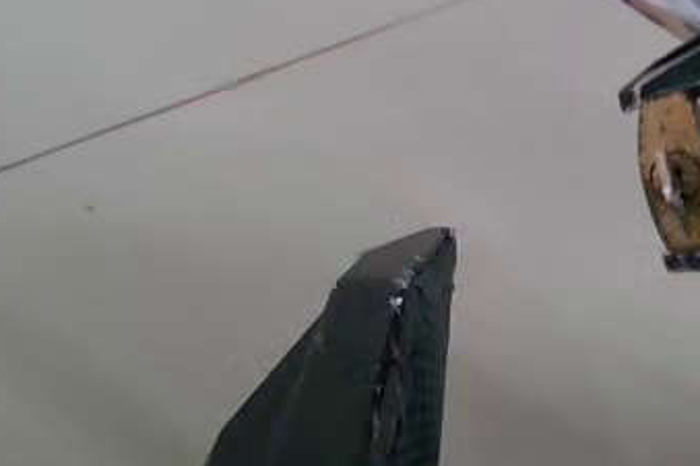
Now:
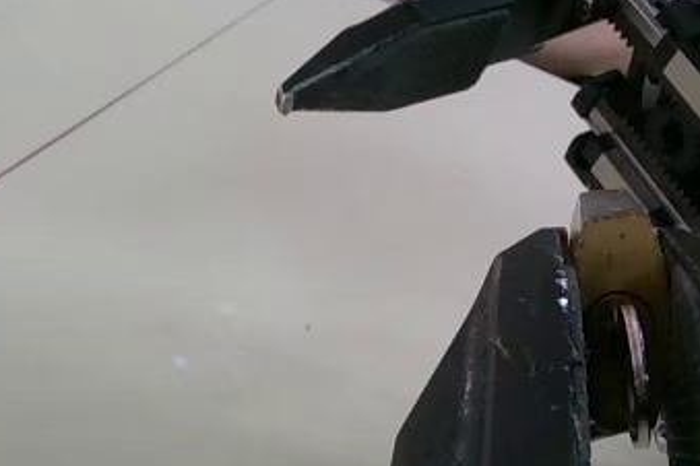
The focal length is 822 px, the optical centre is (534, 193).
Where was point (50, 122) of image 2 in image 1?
[343, 31]
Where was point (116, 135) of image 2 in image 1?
[393, 54]
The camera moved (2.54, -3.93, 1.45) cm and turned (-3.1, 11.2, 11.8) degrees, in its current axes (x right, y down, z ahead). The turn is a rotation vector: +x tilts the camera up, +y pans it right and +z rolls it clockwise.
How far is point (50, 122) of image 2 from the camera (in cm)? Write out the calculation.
Same point in image 1: (343, 31)
Lens distortion: small
Without the rotation = (343, 31) rotated by (3.1, -11.2, -11.8) degrees = (123, 35)
Parallax in y = 35 − 122 = -87 px
Pixels from centre = 35 − 193 = -158 px
Depth = (focal length × move down − pixels from centre × move ahead) ÷ parallax = (822 × (-3.93) − (-158) × 1.45) ÷ (-87) = (-3230.46 − (-229.1)) ÷ (-87) = -3001.36 ÷ (-87) = 34.5 cm
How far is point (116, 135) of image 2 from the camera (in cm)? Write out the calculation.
Same point in image 1: (393, 54)
Lens distortion: small
Without the rotation = (393, 54) rotated by (3.1, -11.2, -11.8) degrees = (186, 50)
Parallax in y = 50 − 135 = -85 px
Pixels from centre = 50 − 193 = -143 px
Depth = (focal length × move down − pixels from centre × move ahead) ÷ parallax = (822 × (-3.93) − (-143) × 1.45) ÷ (-85) = (-3230.46 − (-207.35)) ÷ (-85) = -3023.11 ÷ (-85) = 35.6 cm
